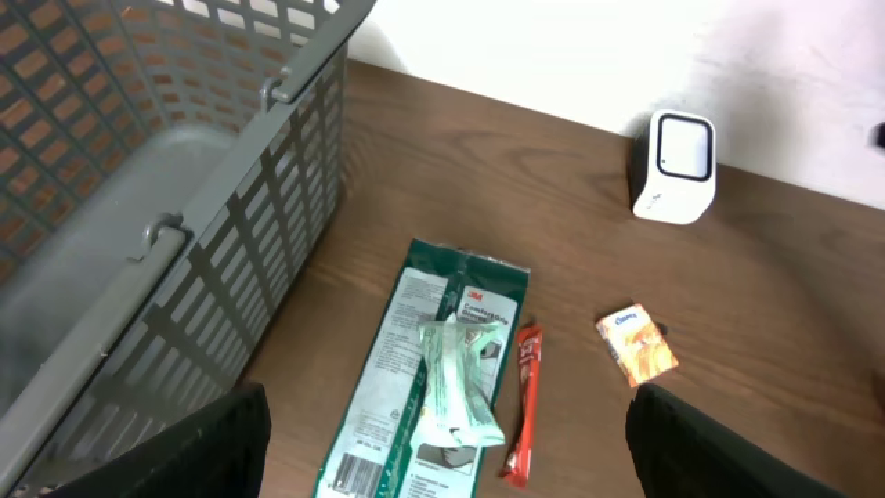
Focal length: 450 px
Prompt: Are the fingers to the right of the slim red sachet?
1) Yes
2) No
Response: 2)

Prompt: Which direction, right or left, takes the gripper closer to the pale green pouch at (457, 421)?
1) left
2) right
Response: 2)

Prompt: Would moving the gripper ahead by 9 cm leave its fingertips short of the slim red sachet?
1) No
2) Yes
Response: 2)

